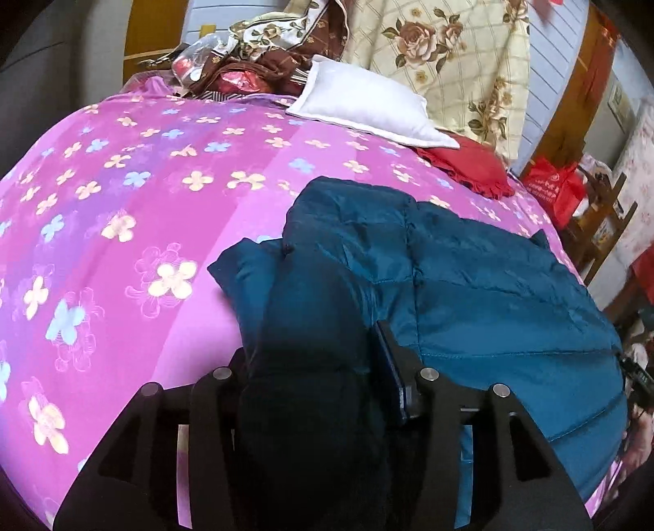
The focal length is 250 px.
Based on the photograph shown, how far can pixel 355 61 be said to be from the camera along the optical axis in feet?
2.102

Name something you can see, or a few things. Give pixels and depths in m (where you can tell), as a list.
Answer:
- jacket (470,286): 0.152 m
- red cushion (470,168): 0.516 m
- white pillow (368,110): 0.520 m
- cream rose-print quilt (441,53)
- bed (122,204): 0.195 m
- red bag (552,187)

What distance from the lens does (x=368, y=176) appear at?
358mm

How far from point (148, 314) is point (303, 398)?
135 millimetres

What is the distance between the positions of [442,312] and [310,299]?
0.261 feet

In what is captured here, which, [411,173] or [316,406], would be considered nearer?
[316,406]

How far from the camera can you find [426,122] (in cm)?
54.4

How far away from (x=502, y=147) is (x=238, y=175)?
884mm

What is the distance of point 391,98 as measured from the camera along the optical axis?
0.556 m

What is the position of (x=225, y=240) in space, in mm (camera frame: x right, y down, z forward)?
(-83, -23, 203)

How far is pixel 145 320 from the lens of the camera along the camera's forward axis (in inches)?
5.41

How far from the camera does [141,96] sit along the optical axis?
0.421 meters

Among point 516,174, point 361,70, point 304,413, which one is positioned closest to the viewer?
point 304,413

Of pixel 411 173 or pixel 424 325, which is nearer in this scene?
pixel 424 325

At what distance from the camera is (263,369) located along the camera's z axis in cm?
7.8

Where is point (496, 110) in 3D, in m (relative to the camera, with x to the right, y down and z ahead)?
(0.607, -0.554, 0.601)

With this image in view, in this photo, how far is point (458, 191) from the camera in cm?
45.2
